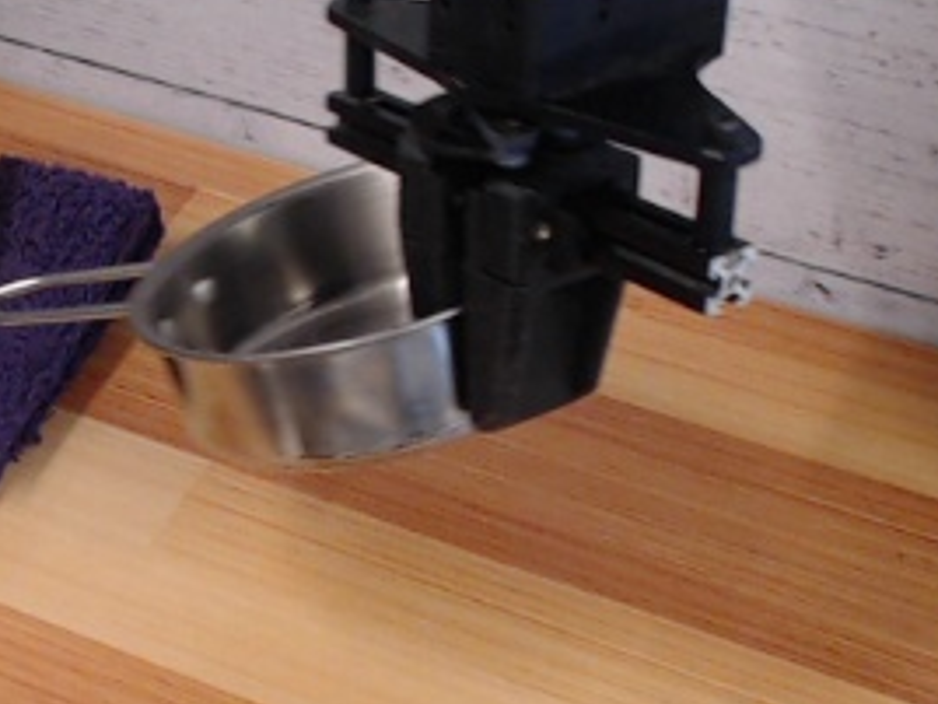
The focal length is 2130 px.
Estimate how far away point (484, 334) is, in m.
0.378
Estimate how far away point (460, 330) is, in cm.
39.4
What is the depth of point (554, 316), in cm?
38.3
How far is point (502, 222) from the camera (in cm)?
36.2
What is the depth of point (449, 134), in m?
0.377
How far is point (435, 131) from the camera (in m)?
0.377
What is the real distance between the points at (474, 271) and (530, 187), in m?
0.035
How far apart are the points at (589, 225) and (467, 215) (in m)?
0.030
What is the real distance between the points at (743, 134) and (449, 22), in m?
0.056
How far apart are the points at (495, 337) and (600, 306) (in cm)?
2.3
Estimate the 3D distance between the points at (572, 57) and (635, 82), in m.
0.012
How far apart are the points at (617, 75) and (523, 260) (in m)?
0.035
